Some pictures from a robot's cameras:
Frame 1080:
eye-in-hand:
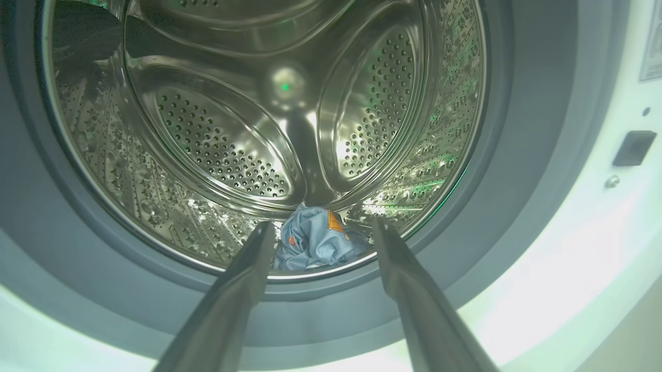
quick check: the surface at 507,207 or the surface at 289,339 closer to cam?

The surface at 507,207

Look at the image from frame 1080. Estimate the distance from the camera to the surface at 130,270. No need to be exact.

17 cm

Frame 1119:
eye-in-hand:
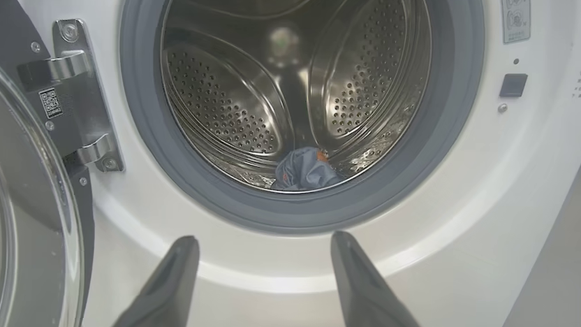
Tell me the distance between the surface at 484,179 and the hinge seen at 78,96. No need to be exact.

41 cm

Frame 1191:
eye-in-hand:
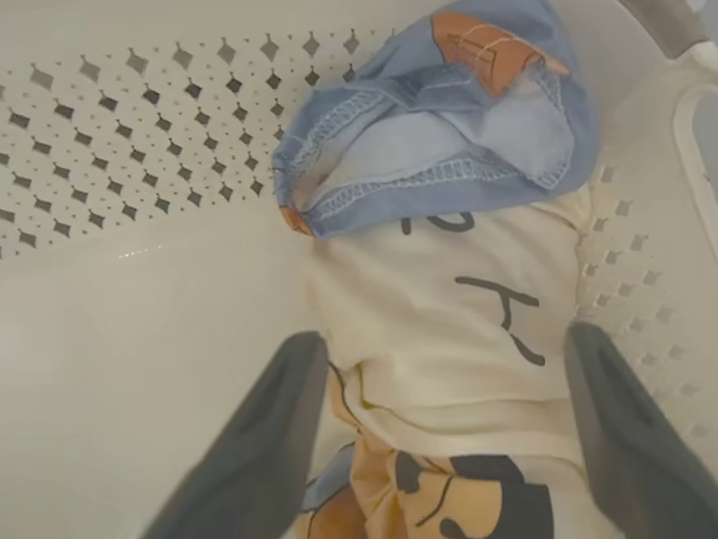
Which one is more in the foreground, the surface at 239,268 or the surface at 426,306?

The surface at 426,306

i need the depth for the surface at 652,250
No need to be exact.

20 cm

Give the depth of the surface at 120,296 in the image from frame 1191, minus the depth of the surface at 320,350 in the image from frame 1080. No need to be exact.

9 cm

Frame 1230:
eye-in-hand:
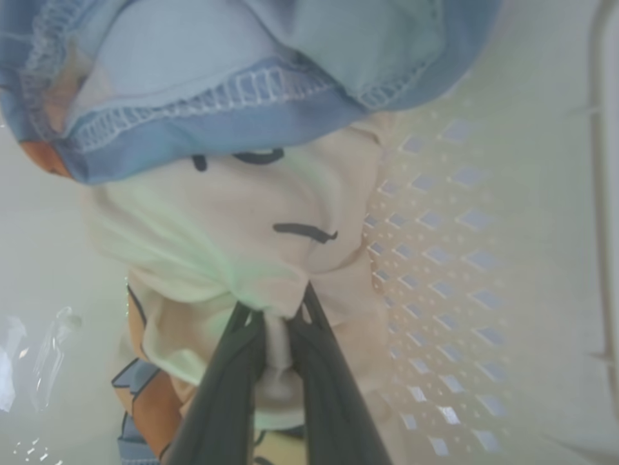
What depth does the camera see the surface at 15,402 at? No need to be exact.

16 cm

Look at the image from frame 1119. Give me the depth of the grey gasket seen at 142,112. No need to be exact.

32 cm

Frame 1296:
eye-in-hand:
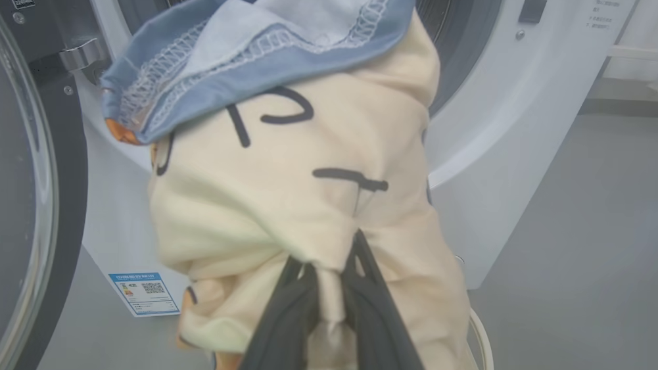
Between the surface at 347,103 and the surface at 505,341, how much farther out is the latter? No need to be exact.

40 cm

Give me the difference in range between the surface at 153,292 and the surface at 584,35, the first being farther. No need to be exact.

17 cm

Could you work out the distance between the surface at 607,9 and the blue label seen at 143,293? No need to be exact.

63 cm

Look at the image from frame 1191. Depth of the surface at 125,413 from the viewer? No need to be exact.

27 cm

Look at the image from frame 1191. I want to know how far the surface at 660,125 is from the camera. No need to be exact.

18 cm

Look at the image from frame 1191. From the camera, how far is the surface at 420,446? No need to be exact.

20 cm

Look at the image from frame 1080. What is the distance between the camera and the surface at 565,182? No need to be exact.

14 cm

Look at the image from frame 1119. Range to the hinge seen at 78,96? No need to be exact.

29 cm

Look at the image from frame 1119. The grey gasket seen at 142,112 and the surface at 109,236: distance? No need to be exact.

14 cm

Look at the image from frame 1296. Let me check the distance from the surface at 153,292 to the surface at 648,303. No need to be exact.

84 cm

